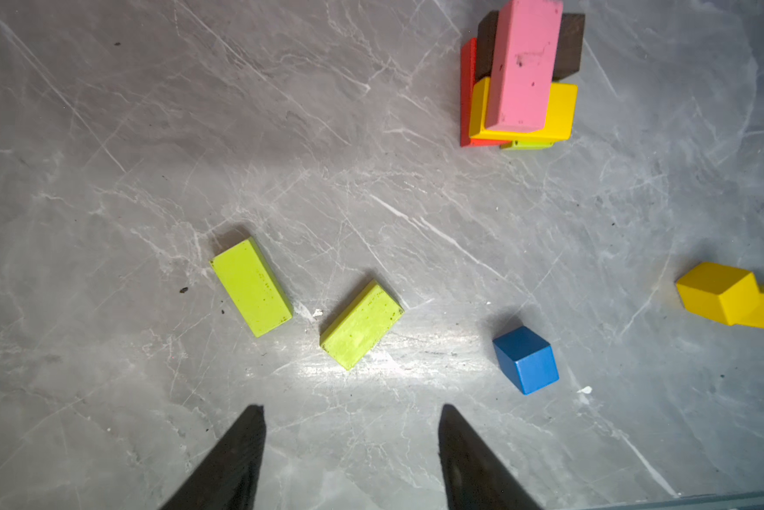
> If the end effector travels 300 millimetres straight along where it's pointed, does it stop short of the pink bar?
No.
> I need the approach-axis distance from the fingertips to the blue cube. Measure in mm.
96
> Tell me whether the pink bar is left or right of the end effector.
right
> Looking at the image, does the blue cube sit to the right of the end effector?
Yes.
